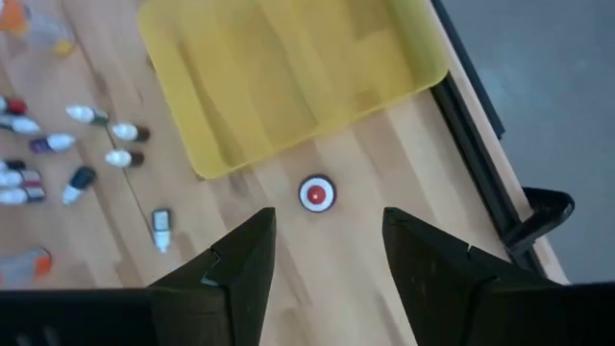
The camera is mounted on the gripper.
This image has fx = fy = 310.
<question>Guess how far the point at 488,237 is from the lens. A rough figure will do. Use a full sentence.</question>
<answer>The photo places the point at 488,237 at a depth of 338 mm.</answer>
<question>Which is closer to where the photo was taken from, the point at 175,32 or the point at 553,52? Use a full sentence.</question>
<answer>Of the point at 175,32 and the point at 553,52, the camera is closer to the point at 175,32.</answer>
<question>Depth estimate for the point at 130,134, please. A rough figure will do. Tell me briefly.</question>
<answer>The point at 130,134 is at a depth of 336 mm.</answer>
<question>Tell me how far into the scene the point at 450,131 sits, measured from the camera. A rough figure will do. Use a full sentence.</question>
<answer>From the lens, the point at 450,131 is about 343 mm away.</answer>
